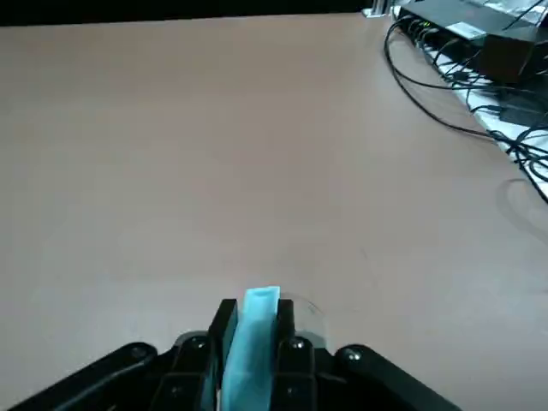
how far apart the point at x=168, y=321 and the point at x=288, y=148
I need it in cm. about 32.1cm
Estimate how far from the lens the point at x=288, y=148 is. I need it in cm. about 54.6cm
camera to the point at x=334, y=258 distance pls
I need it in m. about 0.412m
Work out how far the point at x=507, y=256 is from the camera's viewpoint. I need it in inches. about 16.4in
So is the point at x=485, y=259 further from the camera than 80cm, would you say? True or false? false
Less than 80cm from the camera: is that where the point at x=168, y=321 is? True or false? true
